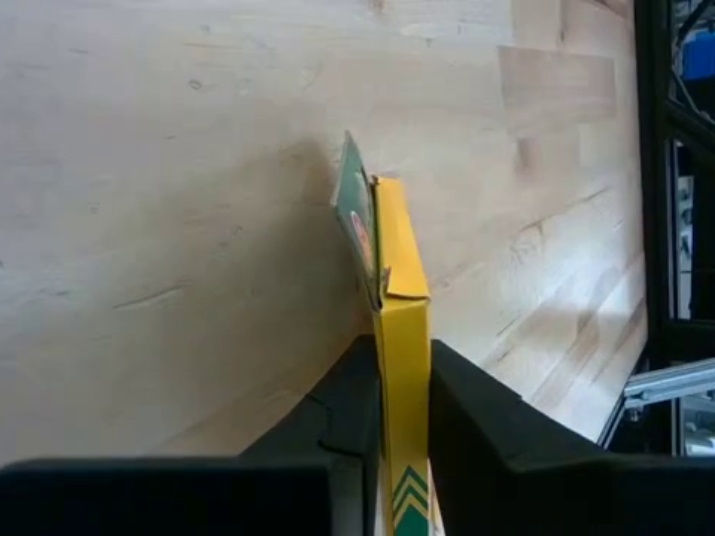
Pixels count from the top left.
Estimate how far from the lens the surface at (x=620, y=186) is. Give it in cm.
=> 39.7 cm
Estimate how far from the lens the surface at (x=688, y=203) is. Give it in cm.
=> 50.8 cm
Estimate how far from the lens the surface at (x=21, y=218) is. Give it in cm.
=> 8.1 cm
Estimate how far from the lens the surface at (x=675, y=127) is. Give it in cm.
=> 43.1 cm
